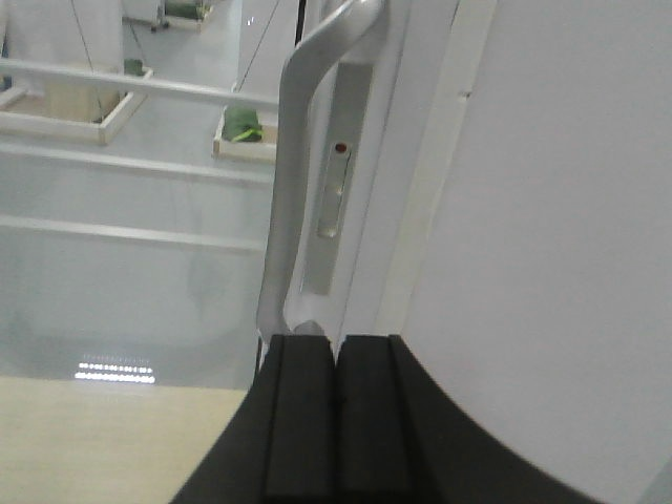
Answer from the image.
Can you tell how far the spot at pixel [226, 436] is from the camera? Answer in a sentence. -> The camera is 3.2 inches from the spot at pixel [226, 436].
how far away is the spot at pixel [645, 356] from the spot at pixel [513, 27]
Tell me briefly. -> roughly 15.2 inches
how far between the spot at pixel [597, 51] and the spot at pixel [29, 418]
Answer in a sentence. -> The distance is about 49.1 inches.
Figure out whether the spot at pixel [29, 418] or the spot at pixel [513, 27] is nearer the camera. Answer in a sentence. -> That would be the spot at pixel [513, 27].
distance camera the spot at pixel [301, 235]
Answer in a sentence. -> It's 16.7 inches away.
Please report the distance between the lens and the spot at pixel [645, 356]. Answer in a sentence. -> It's roughly 22.0 inches from the lens.
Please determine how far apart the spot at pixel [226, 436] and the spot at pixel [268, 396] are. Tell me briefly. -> About 0.5 inches.
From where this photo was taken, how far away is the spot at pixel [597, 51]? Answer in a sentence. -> The spot at pixel [597, 51] sits about 15.6 inches away.
